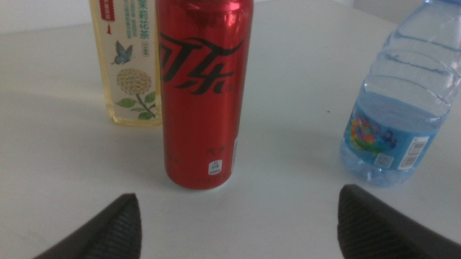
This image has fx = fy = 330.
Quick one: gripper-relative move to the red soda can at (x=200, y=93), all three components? 0.9 in left; 0.9 in up; 3.5 in forward.
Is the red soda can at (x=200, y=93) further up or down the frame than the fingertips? Up.
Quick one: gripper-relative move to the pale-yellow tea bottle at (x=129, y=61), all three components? 3.4 in left; 1.1 in up; 6.6 in forward.
